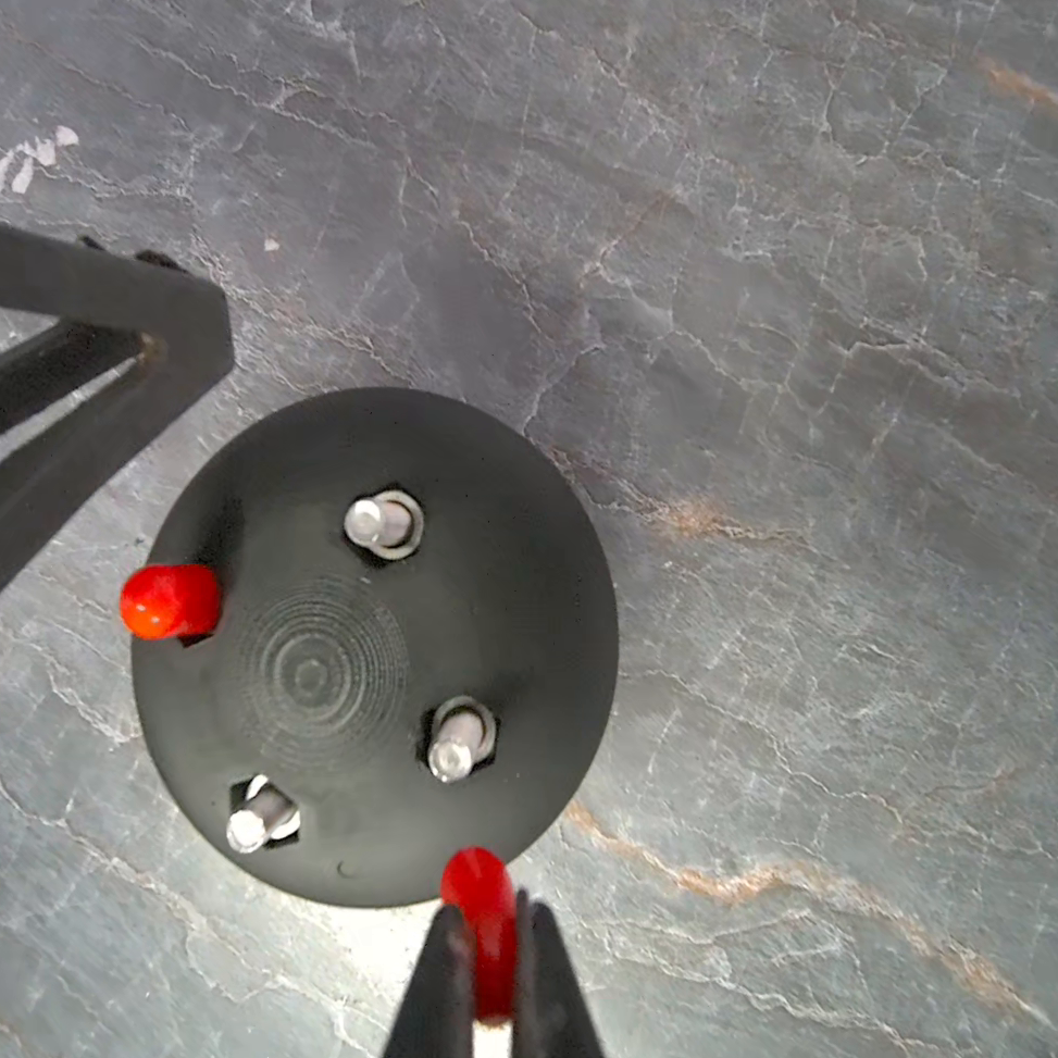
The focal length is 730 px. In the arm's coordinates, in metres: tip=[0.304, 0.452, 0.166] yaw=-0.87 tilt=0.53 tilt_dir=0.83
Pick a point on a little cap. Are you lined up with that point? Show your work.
Little cap: at (484, 937)
Spot straight below the gripper: (487, 955)
Error right in the image ~ 0.000 m
Error up in the image ~ 0.004 m
Image right, in the arm's axes = (cos(yaw), sin(yaw)) = (cos(-0.87), sin(-0.87)) = (0.645, -0.764)
Image up, in the arm's axes = (-sin(yaw), cos(yaw)) = (0.764, 0.645)
Move = error right * image right + error up * image up = 0.000 * (0.645, -0.764) + 0.004 * (0.764, 0.645) = (0.003, 0.003) m
New position = tip + move = (0.304, 0.452) + (0.003, 0.003) = (0.307, 0.455) m
Distance to move = sqrt(0.003**2 + 0.003**2) = 0.004 m
Lined up (within 0.02 m)? 0.004 < 0.02, so yes
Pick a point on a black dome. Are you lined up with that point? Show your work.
Black dome: at (336, 681)
Spot straight below the gripper: (487, 955)
Error right in the image ~ -0.031 m
Error up in the image ~ 0.029 m
Image right, in the arm's axes = (cos(yaw), sin(yaw)) = (cos(-0.87), sin(-0.87)) = (0.645, -0.764)
Image up, in the arm's axes = (-sin(yaw), cos(yaw)) = (0.764, 0.645)
Move = error right * image right + error up * image up = -0.031 * (0.645, -0.764) + 0.029 * (0.764, 0.645) = (0.002, 0.042) m
New position = tip + move = (0.304, 0.452) + (0.002, 0.042) = (0.306, 0.494) m
Distance to move = sqrt(0.002**2 + 0.042**2) = 0.042 m
Lined up (within 0.02 m)? 0.042 >= 0.02, so no
